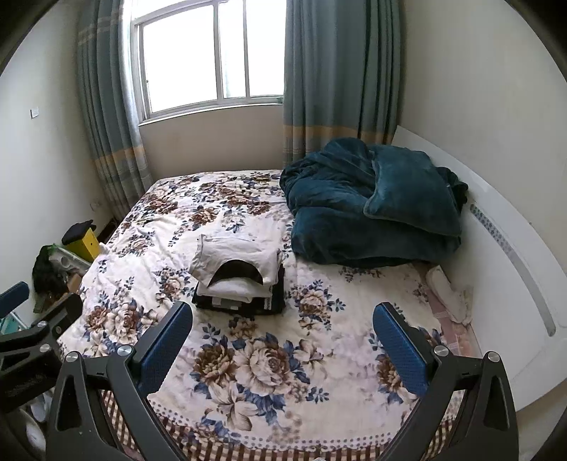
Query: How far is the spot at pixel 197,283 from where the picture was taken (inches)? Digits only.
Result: 25.5
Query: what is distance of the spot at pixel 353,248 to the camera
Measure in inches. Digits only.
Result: 27.8
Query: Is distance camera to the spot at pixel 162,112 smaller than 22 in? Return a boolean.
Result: false
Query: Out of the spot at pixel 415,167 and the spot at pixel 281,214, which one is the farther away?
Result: spot at pixel 281,214
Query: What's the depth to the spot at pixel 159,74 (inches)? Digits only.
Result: 43.6
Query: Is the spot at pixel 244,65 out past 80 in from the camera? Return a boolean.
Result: false
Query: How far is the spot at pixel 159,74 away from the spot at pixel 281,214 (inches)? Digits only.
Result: 58.2
